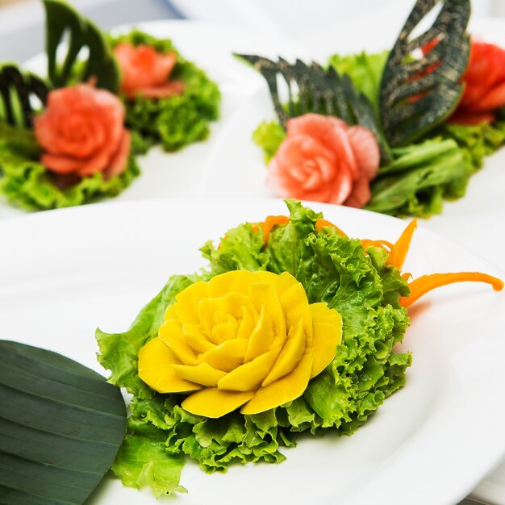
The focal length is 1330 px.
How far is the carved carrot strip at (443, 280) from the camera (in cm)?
58.5
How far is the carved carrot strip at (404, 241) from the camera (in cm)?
59.7
